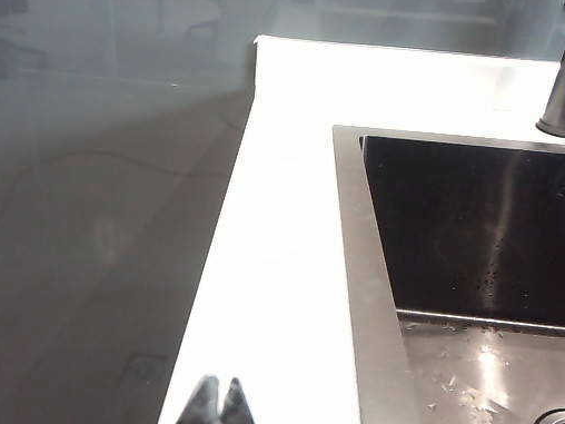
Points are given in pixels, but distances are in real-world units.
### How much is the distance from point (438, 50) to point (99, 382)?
0.737m

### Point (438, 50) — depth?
0.590m

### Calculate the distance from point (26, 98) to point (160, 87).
0.172m

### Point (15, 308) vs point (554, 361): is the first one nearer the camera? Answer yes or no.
no

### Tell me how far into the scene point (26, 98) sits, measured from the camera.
0.623m

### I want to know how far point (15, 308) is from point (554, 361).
0.741m

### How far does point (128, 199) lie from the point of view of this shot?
0.688m

